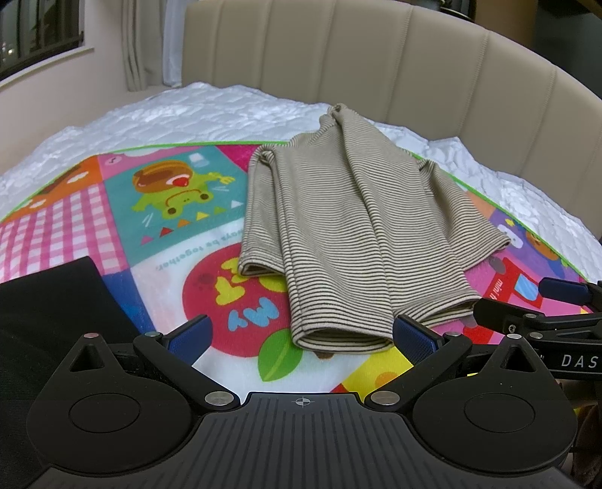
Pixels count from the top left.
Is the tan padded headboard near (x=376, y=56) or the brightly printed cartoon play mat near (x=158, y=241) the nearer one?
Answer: brightly printed cartoon play mat
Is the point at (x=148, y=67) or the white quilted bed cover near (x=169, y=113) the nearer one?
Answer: white quilted bed cover near (x=169, y=113)
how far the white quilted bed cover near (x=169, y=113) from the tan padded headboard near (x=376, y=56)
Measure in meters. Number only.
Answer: 0.499
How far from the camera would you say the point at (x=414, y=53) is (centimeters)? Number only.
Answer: 48.6
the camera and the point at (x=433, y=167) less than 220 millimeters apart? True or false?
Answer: false
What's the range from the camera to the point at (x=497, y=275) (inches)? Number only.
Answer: 10.7
